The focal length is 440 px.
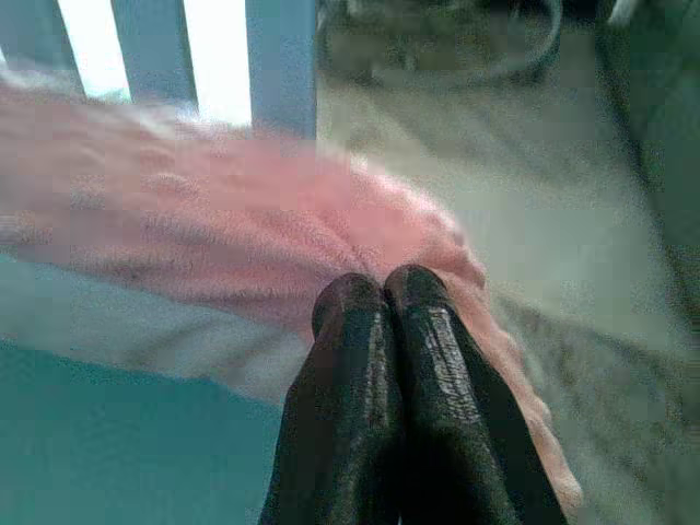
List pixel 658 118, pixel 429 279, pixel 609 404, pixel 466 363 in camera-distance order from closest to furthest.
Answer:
pixel 466 363
pixel 429 279
pixel 609 404
pixel 658 118

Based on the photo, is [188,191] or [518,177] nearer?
[188,191]

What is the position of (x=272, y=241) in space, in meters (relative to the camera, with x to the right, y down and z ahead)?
(-0.021, -0.004, 0.110)

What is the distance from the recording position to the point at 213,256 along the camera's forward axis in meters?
0.110

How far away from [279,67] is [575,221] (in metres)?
0.693

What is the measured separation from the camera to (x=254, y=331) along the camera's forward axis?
0.111m

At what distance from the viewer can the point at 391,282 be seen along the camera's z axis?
9.1 cm

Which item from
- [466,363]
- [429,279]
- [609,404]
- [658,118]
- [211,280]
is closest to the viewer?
[466,363]

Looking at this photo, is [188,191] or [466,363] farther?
[188,191]

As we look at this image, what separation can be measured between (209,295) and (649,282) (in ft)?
2.769

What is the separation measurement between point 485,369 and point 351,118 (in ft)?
3.253

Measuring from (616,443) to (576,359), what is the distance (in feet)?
0.382

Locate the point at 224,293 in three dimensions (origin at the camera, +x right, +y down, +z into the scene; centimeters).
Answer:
(-3.2, 0.9, 10.9)

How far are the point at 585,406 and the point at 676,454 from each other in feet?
0.354

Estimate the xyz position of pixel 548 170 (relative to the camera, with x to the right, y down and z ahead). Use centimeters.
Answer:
(39.1, -17.9, 90.6)

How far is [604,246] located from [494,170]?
0.815ft

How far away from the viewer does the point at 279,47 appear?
1.006 feet

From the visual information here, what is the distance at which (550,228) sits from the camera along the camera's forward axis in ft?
2.672

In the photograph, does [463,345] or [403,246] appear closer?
[463,345]

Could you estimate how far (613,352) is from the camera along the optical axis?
641 mm

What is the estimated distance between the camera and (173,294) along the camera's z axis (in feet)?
0.363

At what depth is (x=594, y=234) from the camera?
81.4 cm

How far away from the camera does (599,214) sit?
0.840 m
